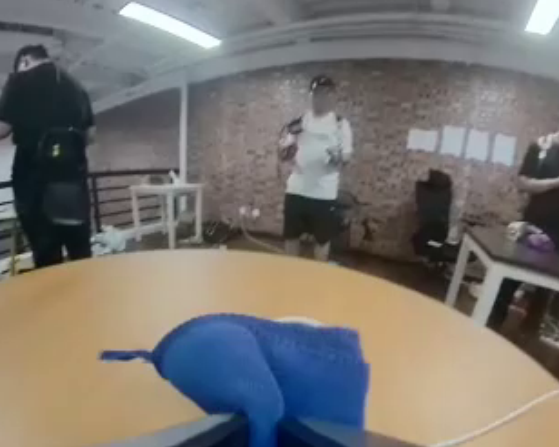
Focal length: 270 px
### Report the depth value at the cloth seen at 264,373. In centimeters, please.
8.8 centimeters

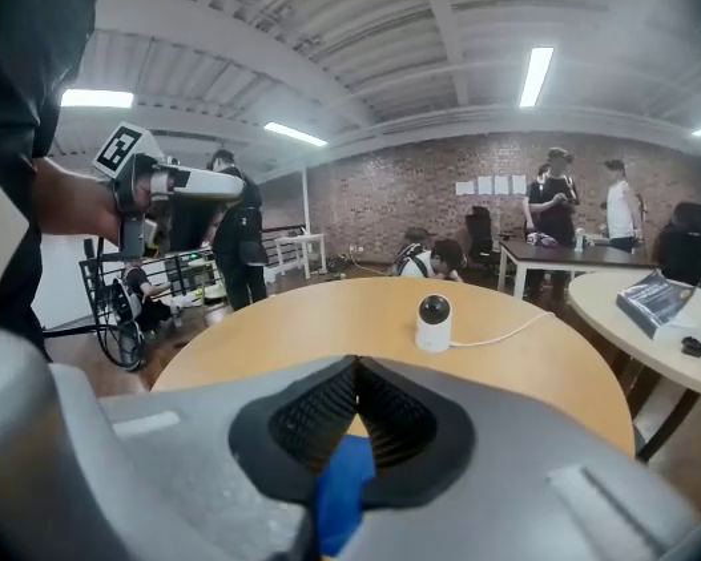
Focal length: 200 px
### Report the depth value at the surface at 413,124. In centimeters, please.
251.4 centimeters

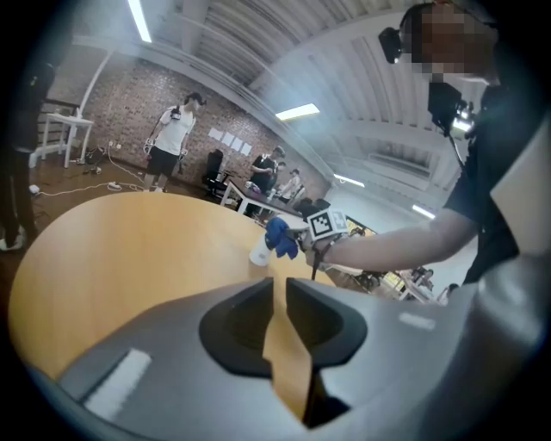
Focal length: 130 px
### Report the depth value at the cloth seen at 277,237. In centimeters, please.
41.5 centimeters

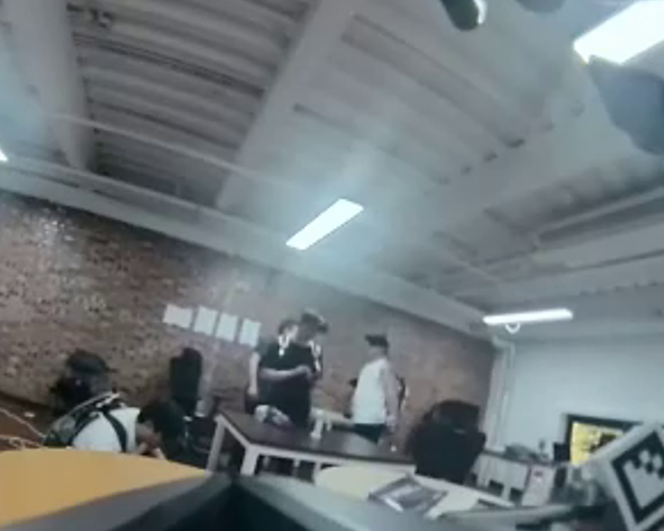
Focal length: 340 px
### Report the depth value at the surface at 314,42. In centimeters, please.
161.0 centimeters

